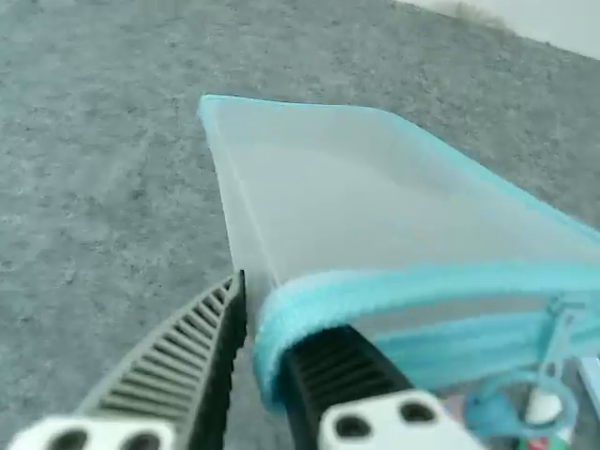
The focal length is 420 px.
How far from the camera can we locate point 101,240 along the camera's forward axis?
228 millimetres

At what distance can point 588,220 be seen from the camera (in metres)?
0.289

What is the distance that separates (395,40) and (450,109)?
7.9cm

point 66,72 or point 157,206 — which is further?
point 66,72

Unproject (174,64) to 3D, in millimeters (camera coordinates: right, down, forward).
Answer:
(-87, -114, 299)

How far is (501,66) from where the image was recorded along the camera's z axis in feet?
1.167

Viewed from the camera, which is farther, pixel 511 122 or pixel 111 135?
pixel 511 122

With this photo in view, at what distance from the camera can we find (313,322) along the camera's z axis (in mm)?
96

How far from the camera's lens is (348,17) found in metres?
0.354

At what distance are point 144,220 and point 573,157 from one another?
1.004ft

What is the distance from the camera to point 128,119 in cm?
27.0

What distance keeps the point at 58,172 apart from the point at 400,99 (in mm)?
235

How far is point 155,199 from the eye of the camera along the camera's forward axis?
24.5 centimetres

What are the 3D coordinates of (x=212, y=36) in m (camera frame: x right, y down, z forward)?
(-0.065, -0.143, 0.318)

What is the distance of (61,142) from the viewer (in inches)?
10.01

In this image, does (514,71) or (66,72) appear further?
(514,71)

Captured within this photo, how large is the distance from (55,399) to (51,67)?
0.212 meters
